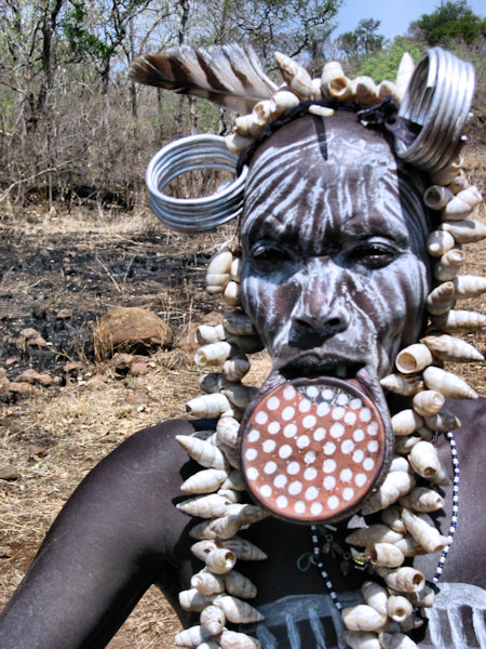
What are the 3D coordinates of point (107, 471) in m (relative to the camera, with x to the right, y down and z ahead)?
(-0.28, 0.30, 1.57)

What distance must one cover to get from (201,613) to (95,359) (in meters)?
3.83

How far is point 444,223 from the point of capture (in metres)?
1.40

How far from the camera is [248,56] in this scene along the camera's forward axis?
5.24 ft

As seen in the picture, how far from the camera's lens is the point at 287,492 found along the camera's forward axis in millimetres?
1269

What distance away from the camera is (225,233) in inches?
329

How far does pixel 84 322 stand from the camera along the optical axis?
5.80 m

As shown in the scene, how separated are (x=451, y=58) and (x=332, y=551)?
0.91 m

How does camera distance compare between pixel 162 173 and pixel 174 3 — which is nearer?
pixel 162 173

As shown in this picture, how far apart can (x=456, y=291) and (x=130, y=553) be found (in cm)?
81

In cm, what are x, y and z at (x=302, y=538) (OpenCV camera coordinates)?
(12, 41, 146)

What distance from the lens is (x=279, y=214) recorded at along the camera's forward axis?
1.38m

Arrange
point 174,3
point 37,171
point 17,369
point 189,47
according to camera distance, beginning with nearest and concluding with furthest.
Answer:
1. point 189,47
2. point 17,369
3. point 37,171
4. point 174,3

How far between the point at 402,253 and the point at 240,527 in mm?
586

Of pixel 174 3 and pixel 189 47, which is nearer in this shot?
pixel 189 47

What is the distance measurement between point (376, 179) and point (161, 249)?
23.8 ft

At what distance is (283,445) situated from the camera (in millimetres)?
1289

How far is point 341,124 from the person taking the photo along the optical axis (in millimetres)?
1384

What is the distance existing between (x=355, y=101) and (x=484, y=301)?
16.5ft

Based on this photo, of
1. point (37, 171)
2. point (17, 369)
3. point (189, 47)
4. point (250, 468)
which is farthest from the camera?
point (37, 171)

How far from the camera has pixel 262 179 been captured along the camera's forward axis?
1426 mm

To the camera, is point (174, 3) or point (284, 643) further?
point (174, 3)

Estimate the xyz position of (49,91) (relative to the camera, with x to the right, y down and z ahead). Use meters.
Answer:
(-2.93, -3.52, 11.41)
